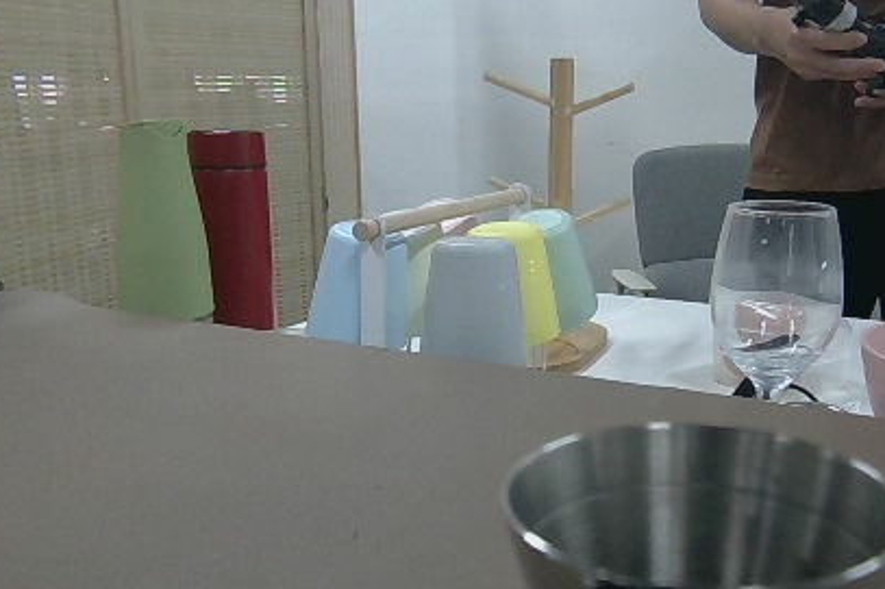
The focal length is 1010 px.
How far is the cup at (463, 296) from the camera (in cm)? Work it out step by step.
Real size ≈ 6.3 cm
Opposite edges: (428, 293), (521, 303)
Apparent size = √((521 - 428)² + (303 - 293)²) = 94 px
Depth = focal length × real size / apparent size = 1010 × 6.3 / 94 = 67.7 cm
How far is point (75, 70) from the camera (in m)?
1.456
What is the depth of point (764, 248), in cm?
56.9
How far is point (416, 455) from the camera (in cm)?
45.4
